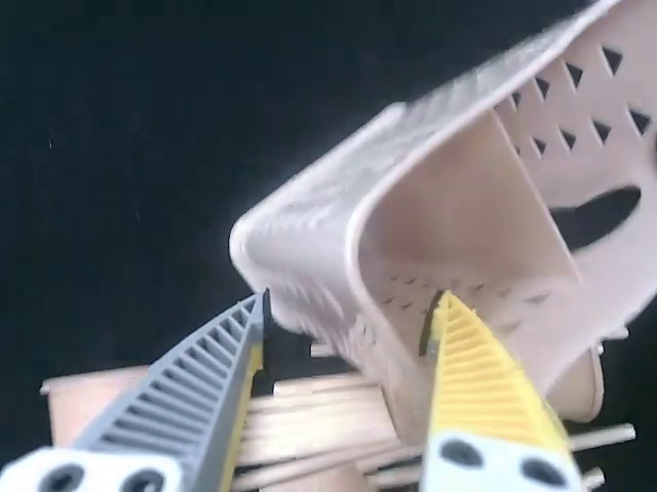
Compare the depth of pixel 117,447 and pixel 315,374. Which is farther? Tell me briefly.
Answer: That would be pixel 315,374.
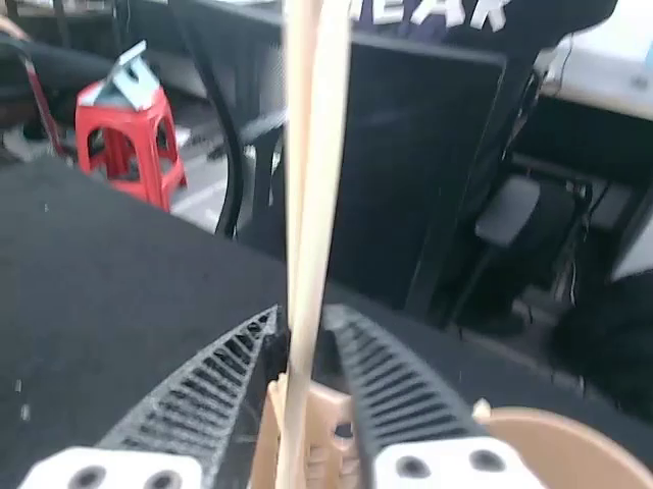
Compare the depth of pixel 332,186 and pixel 472,116. Which is farther? Tell me briefly.
Answer: That would be pixel 472,116.
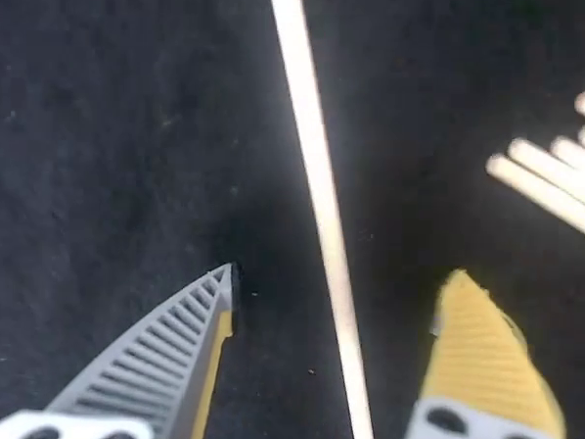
Compare the depth of pixel 279,351 and pixel 353,51. Which is farther? Tell me briefly.
Answer: That would be pixel 279,351.
